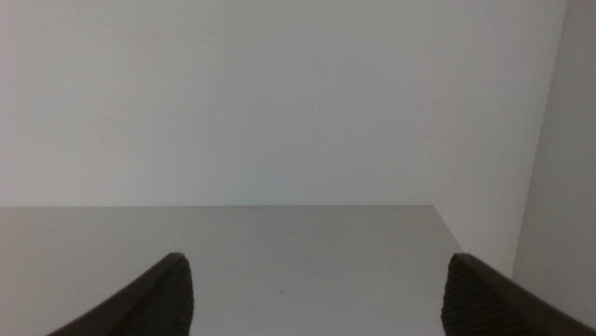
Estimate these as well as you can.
how far away is the bare table near (278, 244) from the camera in this shot
A: 136 mm
B: 66 mm
C: 575 mm
D: 280 mm
-> C: 575 mm
I need the depth offset of the spot at (209, 245) relative to the spot at (449, 310), please.
A: 455 mm
B: 241 mm
-> A: 455 mm
In terms of depth, which comes first from the camera: the spot at (507, 236) or the spot at (550, 308)?
A: the spot at (507, 236)
B: the spot at (550, 308)
-> B: the spot at (550, 308)
What's the distance to the spot at (425, 124) from the camera position?
A: 633 mm
B: 1407 mm
C: 944 mm
D: 2097 mm
-> A: 633 mm
What is the direct line distance between the bare table near (278, 244) and the spot at (425, 124)?
A: 1133 mm
B: 713 mm
C: 448 mm
D: 282 mm
-> D: 282 mm
which is nearer, the spot at (20, 131) or the spot at (591, 217)
A: the spot at (591, 217)
B: the spot at (20, 131)
-> A: the spot at (591, 217)
